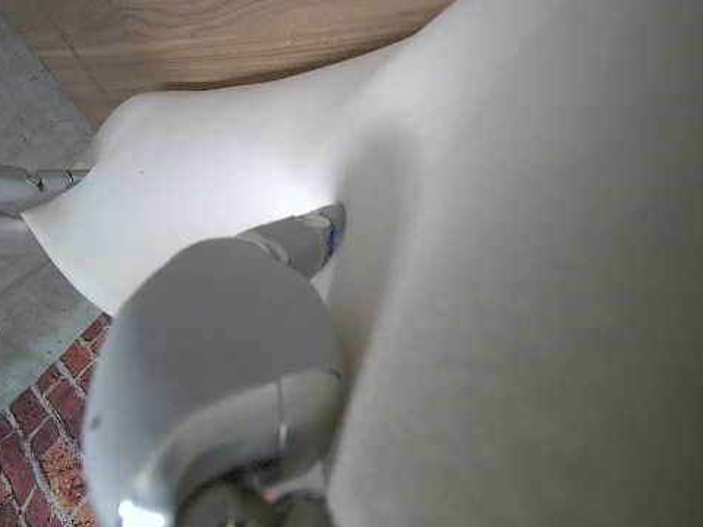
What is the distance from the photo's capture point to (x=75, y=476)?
667 mm

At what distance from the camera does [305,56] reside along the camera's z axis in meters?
0.364

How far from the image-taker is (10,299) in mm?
829

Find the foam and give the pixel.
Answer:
[589,293]

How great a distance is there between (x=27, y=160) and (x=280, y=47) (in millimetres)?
830

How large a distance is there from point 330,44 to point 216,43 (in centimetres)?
18.4

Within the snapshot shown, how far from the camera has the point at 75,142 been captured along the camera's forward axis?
0.863 meters

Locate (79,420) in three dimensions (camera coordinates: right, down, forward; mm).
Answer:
(-635, 339, 745)

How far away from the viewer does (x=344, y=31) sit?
31.7cm

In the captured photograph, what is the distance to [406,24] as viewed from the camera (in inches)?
10.98

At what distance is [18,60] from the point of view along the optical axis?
74.8cm

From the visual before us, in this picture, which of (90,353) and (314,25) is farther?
(90,353)

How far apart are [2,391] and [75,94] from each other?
75.1 cm

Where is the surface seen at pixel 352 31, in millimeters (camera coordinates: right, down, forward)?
(1, -201, 313)

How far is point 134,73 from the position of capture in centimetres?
58.3

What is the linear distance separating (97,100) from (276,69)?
24.41 inches

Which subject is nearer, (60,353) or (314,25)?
(314,25)
